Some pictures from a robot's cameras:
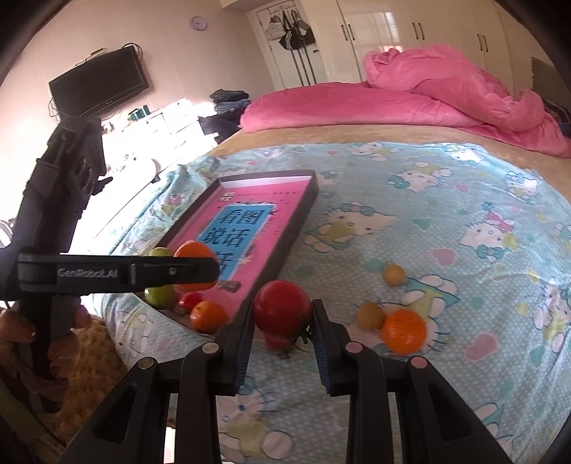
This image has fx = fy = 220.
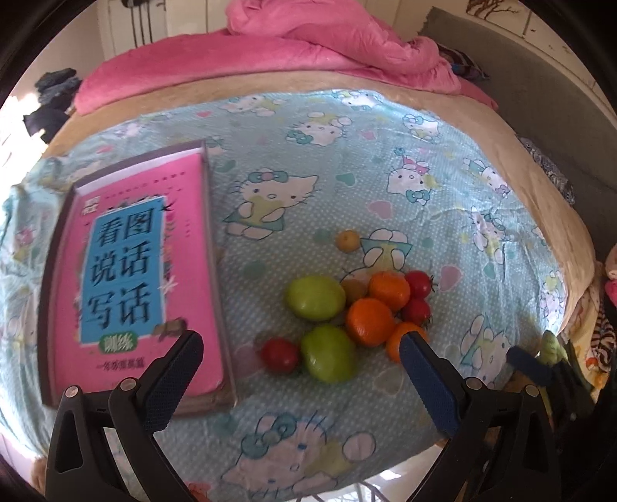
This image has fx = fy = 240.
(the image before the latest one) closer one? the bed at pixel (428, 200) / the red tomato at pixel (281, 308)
the red tomato
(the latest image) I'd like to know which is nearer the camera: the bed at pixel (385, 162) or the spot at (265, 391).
the spot at (265, 391)
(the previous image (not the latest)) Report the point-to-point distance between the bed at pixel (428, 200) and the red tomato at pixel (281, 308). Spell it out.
thirty centimetres
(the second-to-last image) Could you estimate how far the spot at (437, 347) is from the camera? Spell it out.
fifteen centimetres
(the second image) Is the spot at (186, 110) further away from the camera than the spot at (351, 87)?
no
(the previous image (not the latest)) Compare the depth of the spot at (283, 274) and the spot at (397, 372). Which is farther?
the spot at (283, 274)
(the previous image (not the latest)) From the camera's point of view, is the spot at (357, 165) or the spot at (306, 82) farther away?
the spot at (306, 82)
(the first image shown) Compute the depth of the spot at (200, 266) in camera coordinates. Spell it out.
fifteen centimetres
